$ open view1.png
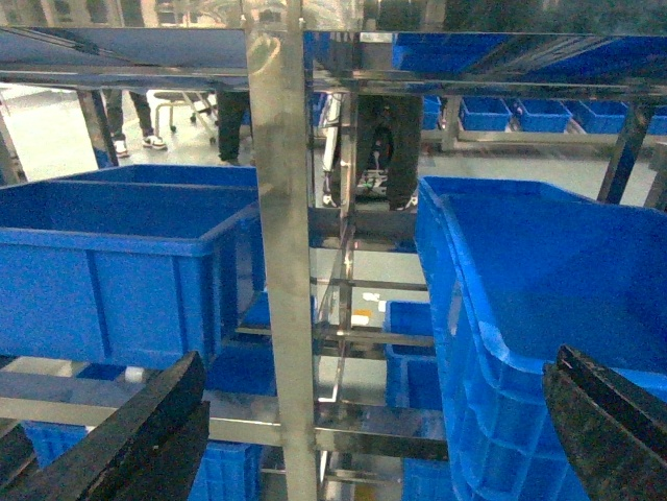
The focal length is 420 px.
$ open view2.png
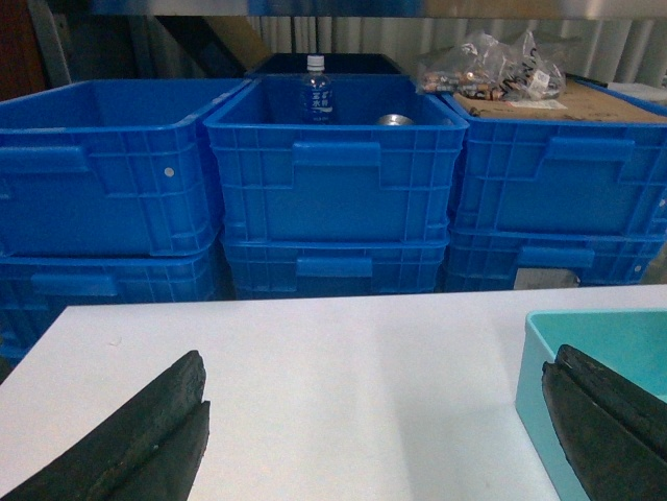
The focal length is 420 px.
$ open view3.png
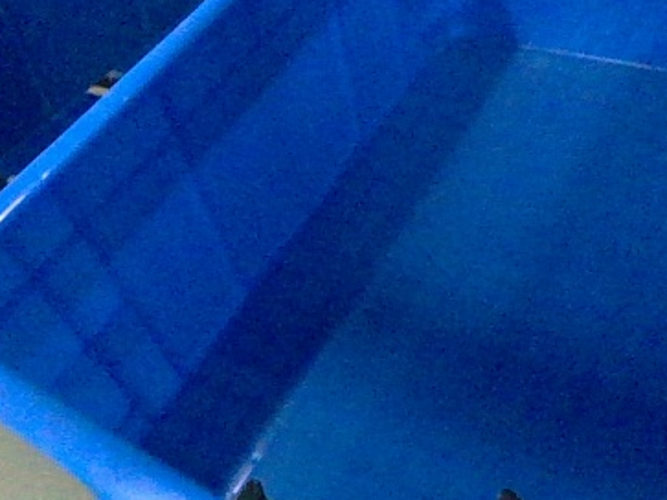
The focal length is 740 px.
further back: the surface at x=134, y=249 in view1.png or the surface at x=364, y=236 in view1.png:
The surface at x=364, y=236 in view1.png.
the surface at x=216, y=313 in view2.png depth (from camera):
523 millimeters.
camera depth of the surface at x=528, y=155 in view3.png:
459 millimeters.
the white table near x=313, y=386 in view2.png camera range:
425 millimeters.
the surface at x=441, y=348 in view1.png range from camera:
482 millimeters.
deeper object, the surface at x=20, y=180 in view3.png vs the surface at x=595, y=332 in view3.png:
The surface at x=595, y=332 in view3.png.
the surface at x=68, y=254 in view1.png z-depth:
464 millimeters.
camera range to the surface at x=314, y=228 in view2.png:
562 millimeters.
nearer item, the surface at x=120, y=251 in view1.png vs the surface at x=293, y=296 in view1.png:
The surface at x=293, y=296 in view1.png.
